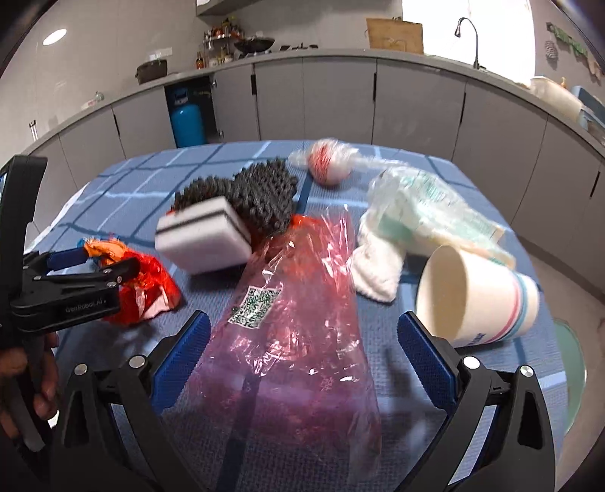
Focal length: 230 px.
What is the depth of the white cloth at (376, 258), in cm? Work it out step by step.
True span ~ 4.2 cm
Opposite edges: (352, 253), (403, 264)
Apparent span = sqrt((403 - 352)**2 + (264 - 253)**2) = 52 px
Distance from the camera = focal length * true span / apparent span = 230 * 4.2 / 52 = 18.6 cm
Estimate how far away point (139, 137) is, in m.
1.123
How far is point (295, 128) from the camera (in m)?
1.290
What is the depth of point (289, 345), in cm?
13.8
